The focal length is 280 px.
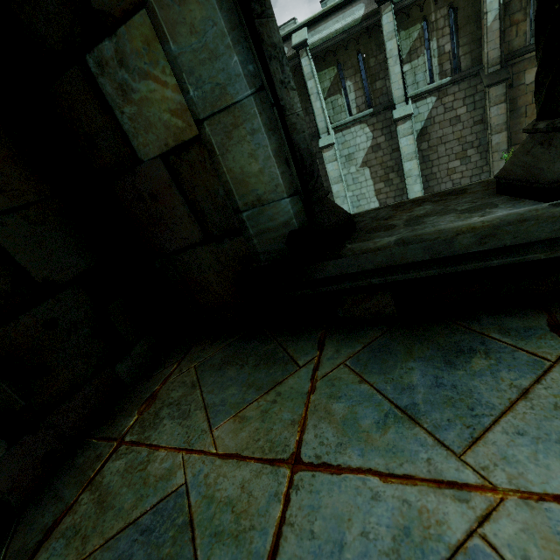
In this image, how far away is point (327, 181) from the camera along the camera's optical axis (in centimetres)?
1605

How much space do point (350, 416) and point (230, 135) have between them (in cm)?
114

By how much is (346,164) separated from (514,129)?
7385 millimetres

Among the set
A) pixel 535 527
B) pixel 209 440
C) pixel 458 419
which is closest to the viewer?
pixel 535 527

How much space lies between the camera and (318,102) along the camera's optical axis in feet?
46.1

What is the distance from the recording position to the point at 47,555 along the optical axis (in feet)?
3.07

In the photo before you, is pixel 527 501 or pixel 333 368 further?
pixel 333 368

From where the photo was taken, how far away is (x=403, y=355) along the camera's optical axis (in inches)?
44.0

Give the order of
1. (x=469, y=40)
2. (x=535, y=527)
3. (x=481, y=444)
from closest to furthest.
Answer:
(x=535, y=527) < (x=481, y=444) < (x=469, y=40)

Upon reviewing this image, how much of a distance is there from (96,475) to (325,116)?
16.3 metres

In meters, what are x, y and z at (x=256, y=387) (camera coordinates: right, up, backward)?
(-0.10, -0.48, -1.26)

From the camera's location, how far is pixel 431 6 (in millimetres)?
11523

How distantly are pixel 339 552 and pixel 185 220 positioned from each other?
134 cm

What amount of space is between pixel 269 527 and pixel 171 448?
0.54 metres

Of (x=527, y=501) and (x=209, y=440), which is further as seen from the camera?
(x=209, y=440)

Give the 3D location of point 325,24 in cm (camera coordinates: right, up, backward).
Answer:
(204, 1157, -1270)

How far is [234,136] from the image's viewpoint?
3.63 feet

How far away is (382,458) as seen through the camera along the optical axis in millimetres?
825

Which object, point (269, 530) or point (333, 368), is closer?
point (269, 530)

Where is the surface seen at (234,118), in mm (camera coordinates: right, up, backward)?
(-176, 618, -1071)

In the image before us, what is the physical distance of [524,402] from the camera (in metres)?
0.82

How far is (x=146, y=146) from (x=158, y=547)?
147 cm

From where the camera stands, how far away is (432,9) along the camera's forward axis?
11555 mm
